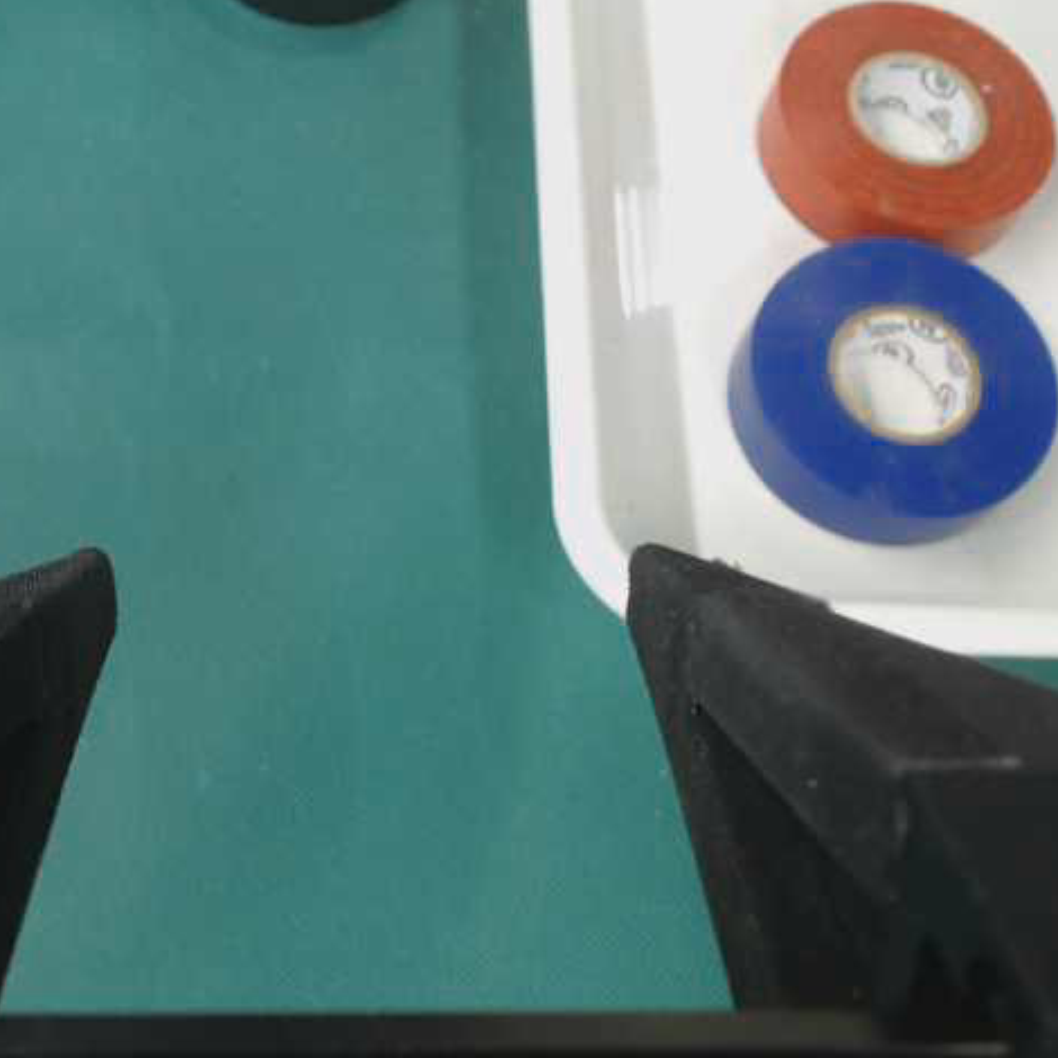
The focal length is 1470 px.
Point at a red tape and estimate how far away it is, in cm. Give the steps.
Location: (910, 118)
Endpoints: (765, 111), (1054, 140)
Apparent size = sqrt((1054 - 765)^2 + (140 - 111)^2) = 290 px
Physical size: about 7.4 cm
Distance = focal length * physical size / apparent size = 1470 * 7.4 / 290 = 37.5 cm
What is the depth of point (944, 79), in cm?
38.2
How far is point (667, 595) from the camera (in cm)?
14.1
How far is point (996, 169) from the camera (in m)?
0.368
